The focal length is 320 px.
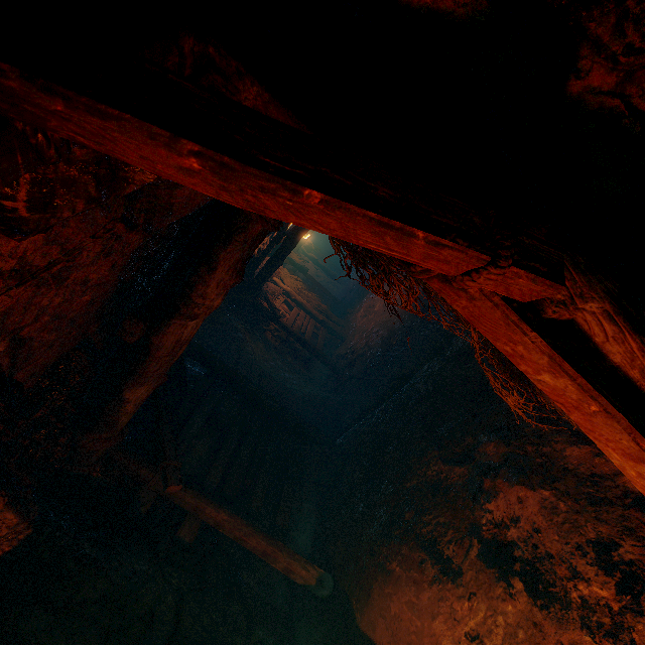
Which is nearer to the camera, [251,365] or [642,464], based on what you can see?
[642,464]

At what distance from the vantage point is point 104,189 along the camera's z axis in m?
1.51

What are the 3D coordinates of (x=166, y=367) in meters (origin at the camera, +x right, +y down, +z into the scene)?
(-1.55, 0.45, 3.22)

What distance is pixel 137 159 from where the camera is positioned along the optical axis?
0.79 metres

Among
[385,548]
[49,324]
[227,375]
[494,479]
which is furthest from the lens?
[227,375]

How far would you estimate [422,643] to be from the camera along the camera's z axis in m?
3.28

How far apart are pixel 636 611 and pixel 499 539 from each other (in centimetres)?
108

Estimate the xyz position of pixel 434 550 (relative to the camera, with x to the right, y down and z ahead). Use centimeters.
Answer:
(131, 267, 377)

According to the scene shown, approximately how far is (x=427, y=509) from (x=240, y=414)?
3651 millimetres

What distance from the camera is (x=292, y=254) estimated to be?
14125 mm

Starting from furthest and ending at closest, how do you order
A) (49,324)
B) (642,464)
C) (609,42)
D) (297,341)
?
(297,341)
(49,324)
(642,464)
(609,42)

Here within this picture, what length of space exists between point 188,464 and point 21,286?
4.07 meters

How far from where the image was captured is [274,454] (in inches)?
241

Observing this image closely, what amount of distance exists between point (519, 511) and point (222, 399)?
5168mm

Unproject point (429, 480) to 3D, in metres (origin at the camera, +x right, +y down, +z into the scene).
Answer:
(1.50, 2.21, 4.52)

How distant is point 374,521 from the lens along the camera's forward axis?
472 cm

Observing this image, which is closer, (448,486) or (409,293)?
(409,293)

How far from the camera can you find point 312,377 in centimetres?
1038

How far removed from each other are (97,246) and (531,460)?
4.49 meters

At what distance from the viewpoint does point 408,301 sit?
137 cm

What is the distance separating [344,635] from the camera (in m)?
4.01

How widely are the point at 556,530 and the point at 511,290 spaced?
308cm

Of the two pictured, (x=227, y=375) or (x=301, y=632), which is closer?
(x=301, y=632)
